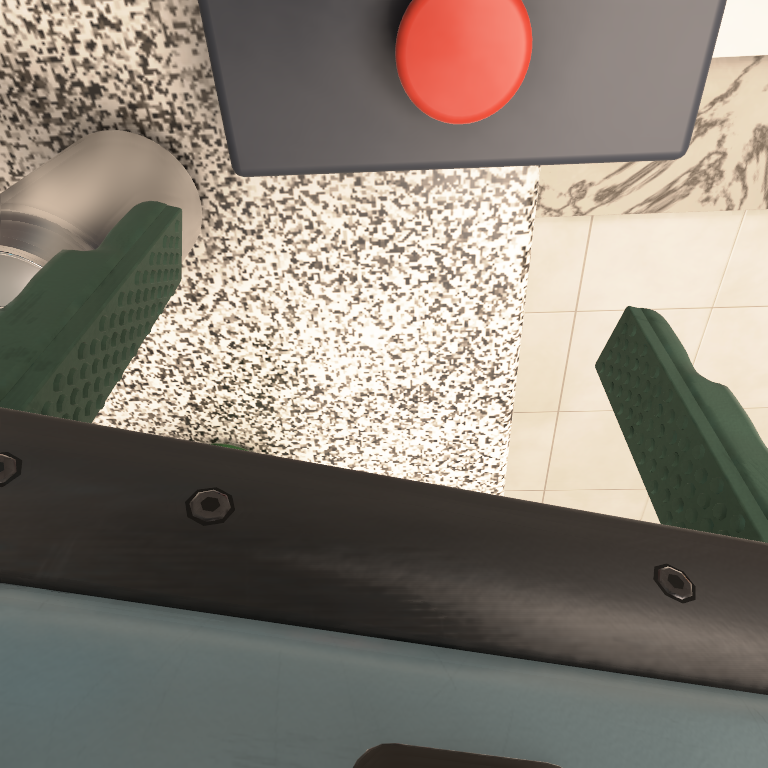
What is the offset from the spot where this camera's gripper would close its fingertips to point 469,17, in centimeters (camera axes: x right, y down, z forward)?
(2.1, -9.0, 3.3)

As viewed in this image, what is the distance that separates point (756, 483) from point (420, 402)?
10.64 inches

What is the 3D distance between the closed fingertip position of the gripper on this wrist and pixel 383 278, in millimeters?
169

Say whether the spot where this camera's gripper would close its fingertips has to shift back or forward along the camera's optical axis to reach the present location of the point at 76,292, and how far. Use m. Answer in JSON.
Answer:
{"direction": "back", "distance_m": 0.048}

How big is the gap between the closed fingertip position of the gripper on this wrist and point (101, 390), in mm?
75

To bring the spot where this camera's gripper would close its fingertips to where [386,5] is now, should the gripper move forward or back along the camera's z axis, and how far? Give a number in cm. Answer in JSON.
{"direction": "forward", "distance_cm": 5.0}

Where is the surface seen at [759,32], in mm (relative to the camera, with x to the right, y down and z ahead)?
(611, -572, 966)

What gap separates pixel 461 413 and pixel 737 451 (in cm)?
26.6

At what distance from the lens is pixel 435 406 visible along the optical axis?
371mm

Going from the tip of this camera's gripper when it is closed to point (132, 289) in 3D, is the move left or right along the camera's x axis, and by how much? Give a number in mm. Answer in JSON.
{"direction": "left", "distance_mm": 54}

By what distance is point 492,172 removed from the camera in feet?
0.92

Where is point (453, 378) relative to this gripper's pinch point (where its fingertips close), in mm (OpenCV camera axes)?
(37, 20, 206)

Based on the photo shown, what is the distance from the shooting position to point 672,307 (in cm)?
133.1

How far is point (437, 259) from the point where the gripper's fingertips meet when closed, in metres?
0.17

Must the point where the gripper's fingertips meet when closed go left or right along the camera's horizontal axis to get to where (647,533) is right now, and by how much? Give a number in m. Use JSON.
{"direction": "right", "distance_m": 0.026}

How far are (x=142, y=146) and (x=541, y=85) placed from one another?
0.545 feet

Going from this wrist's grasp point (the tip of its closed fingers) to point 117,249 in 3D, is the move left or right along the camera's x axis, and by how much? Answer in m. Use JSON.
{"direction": "left", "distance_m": 0.058}

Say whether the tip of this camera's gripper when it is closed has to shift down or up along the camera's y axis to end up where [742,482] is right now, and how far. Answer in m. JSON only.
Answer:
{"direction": "down", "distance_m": 0.040}

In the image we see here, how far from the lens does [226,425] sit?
386 mm

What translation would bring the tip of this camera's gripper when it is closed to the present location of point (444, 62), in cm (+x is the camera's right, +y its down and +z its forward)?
(1.4, -8.0, 4.0)
